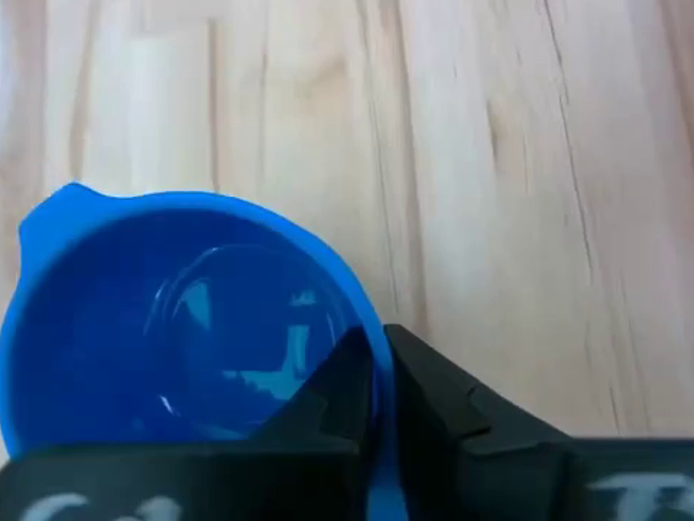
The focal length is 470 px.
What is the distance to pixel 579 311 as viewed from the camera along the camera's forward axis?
13.4 centimetres

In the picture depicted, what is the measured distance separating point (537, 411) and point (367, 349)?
70 mm

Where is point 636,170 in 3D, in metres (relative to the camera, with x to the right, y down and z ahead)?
(0.083, -0.026, 0.136)

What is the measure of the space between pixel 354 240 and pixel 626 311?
0.08m

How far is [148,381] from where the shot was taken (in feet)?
0.40

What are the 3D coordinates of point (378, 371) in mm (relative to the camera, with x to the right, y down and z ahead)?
(6, 20, 86)

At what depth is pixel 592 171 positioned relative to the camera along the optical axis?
0.454 ft

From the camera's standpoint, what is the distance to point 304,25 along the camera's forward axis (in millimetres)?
168

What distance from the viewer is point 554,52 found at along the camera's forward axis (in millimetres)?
146

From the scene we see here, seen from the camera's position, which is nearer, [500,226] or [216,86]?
[500,226]

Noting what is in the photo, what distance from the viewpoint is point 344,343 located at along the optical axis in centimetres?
9.3

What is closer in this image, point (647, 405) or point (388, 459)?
point (388, 459)

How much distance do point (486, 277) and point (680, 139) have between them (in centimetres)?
6.6

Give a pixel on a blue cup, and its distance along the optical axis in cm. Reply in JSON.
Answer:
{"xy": [177, 355], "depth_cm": 12.6}

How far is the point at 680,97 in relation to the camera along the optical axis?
0.14m

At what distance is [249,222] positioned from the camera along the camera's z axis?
0.325 feet

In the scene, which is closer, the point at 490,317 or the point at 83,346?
the point at 83,346

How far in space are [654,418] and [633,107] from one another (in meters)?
0.09
